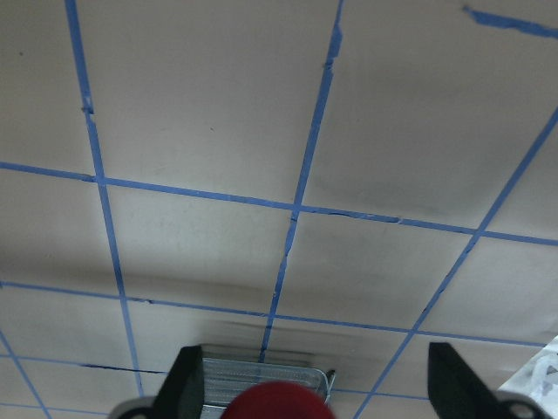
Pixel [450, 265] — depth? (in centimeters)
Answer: Depth: 56.5 cm.
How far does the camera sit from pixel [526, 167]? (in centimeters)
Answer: I'd estimate 45.2 cm.
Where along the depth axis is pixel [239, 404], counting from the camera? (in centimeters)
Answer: 17.0 cm, roughly.
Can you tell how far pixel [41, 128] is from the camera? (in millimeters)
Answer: It's about 443 mm away.
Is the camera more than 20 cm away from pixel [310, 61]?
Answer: yes
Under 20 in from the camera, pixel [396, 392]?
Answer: no
